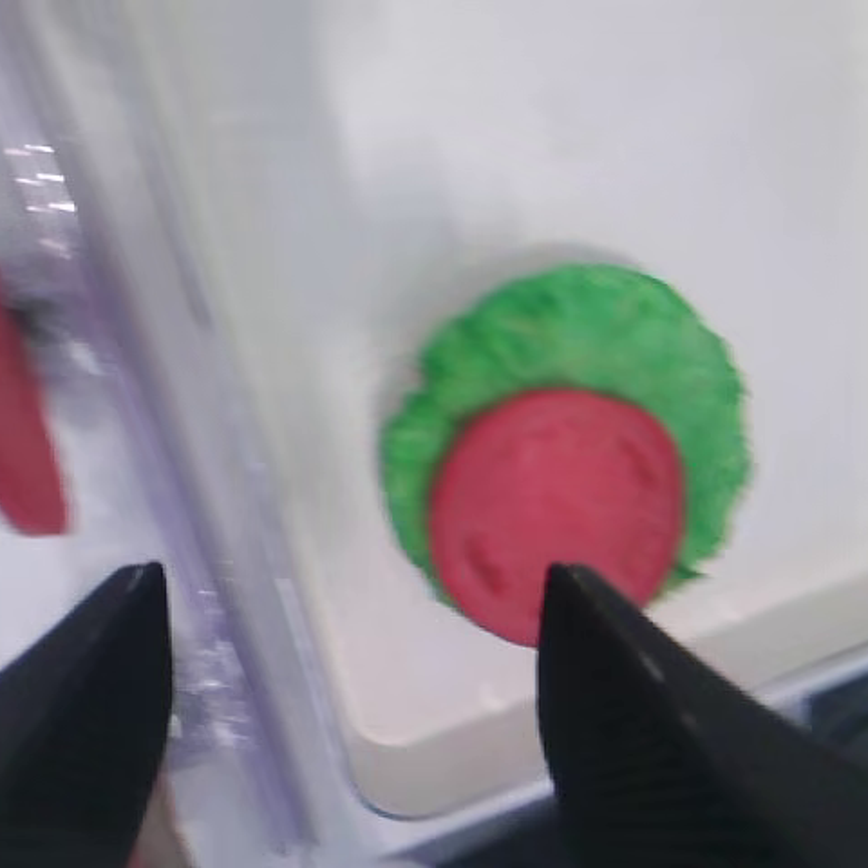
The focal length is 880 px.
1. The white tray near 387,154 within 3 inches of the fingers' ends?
no
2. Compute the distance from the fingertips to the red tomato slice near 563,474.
6.1 inches
